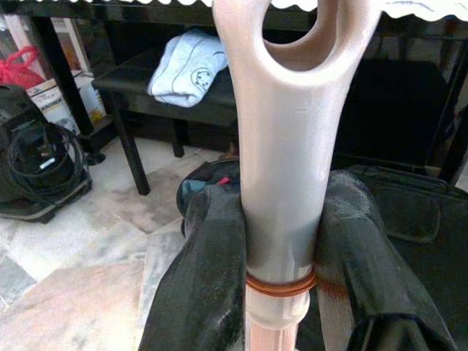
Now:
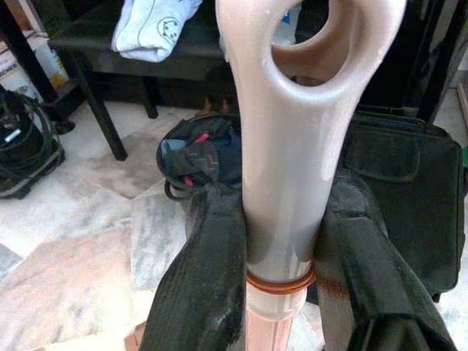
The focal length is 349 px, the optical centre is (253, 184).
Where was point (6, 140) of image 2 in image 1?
[40, 167]
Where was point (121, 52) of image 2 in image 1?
[156, 96]
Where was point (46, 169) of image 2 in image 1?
[72, 197]
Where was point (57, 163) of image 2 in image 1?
[83, 192]
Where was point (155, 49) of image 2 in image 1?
[187, 96]
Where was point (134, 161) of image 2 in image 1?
[156, 197]
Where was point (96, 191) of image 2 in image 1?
[116, 223]
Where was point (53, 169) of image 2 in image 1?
[78, 198]
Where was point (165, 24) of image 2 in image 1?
[198, 74]
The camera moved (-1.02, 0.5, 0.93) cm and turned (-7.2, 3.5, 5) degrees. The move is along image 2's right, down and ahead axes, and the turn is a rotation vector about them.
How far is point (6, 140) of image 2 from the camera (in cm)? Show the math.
Match in image 1: (40, 167)
Lens distortion: small
Without the rotation = (40, 167) rotated by (7.2, -3.5, -5) degrees = (4, 142)
Disparity in x = 4 − 6 = -2 px, too small to triangulate
Depth by eye ≈ 102.5 cm
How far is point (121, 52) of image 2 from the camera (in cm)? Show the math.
Match in image 1: (156, 96)
Lens distortion: small
Without the rotation = (156, 96) rotated by (7.2, -3.5, -5) degrees = (118, 56)
Disparity in y = 56 − 52 = 4 px, too small to triangulate
Depth by eye ≈ 82.1 cm
